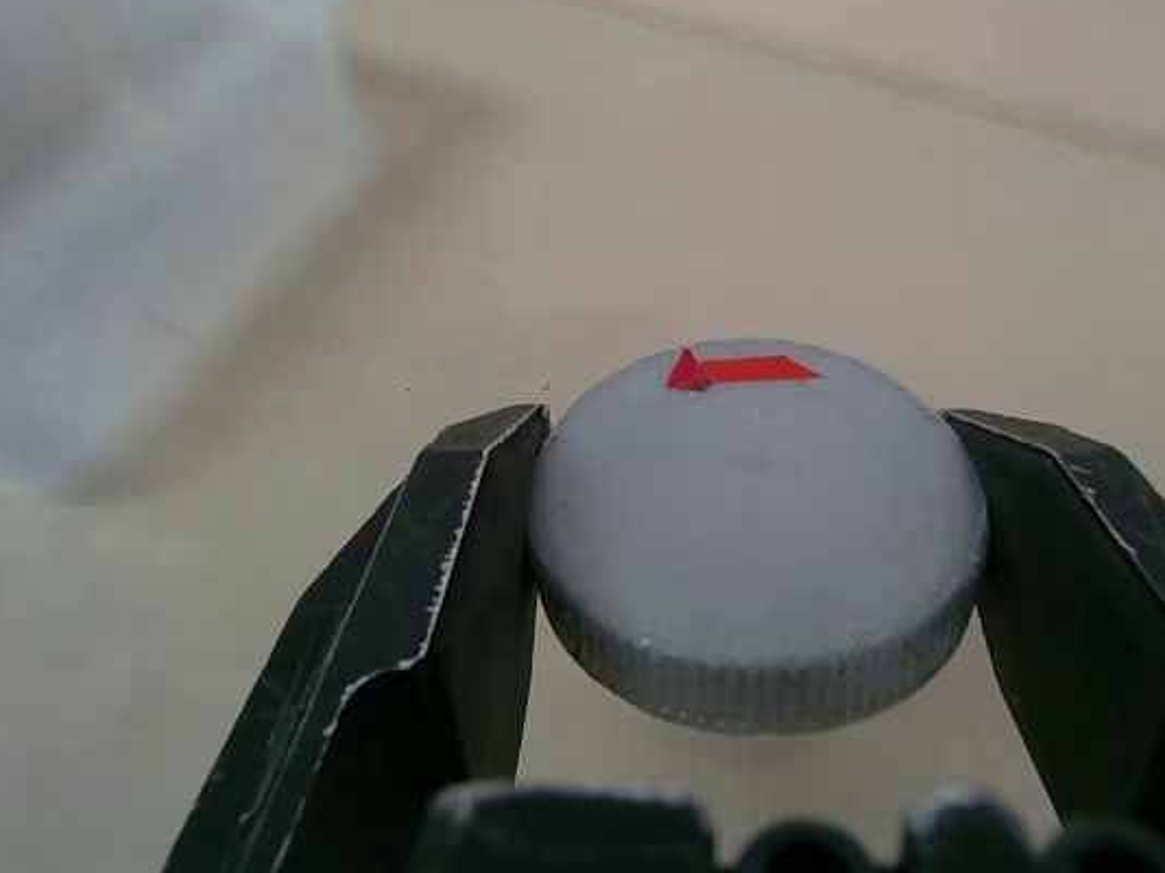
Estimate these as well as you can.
Do you know how wide the lid at pixel (755, 540) is (m)? Answer in JSON.
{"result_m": 0.044}
